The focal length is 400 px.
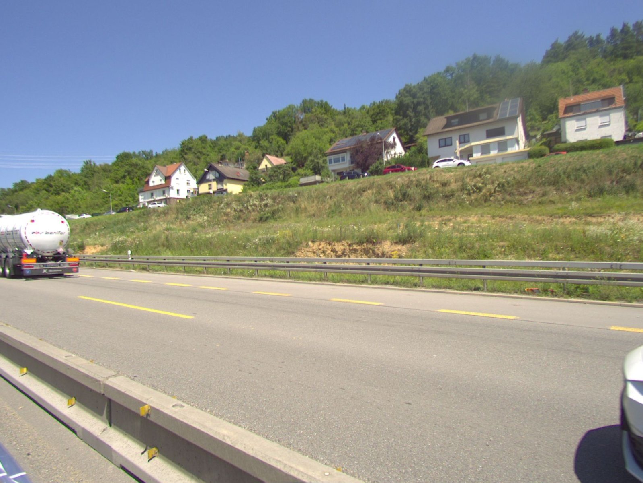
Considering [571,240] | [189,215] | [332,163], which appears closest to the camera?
[571,240]

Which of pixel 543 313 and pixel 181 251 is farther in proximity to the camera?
pixel 181 251

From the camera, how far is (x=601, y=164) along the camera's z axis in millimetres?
33029

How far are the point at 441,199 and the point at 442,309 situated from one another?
3027 cm

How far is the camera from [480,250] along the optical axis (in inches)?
647

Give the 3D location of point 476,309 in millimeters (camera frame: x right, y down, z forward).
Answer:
(3341, 1433, 8829)

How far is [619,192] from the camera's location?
30842mm

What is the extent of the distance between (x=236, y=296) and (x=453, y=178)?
32.4 m

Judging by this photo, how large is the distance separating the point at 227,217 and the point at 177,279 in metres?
32.8

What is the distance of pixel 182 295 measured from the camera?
12.0 metres

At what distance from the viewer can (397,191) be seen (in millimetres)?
40376

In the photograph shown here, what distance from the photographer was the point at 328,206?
4388 centimetres

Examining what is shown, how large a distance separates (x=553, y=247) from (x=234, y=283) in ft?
40.0

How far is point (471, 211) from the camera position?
3460 centimetres

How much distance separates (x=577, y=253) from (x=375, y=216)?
24568mm

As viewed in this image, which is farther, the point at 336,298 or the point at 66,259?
the point at 66,259

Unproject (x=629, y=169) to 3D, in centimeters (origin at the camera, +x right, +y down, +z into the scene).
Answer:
(2357, -535, 3186)

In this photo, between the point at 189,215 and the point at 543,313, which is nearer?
the point at 543,313

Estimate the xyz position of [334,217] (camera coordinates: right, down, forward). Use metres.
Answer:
(1.41, -2.48, 42.31)

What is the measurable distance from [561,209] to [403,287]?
74.3 ft

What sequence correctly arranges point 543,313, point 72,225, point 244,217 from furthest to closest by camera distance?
point 244,217
point 72,225
point 543,313

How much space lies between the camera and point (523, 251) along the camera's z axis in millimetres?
15672

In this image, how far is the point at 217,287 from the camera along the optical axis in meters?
14.4
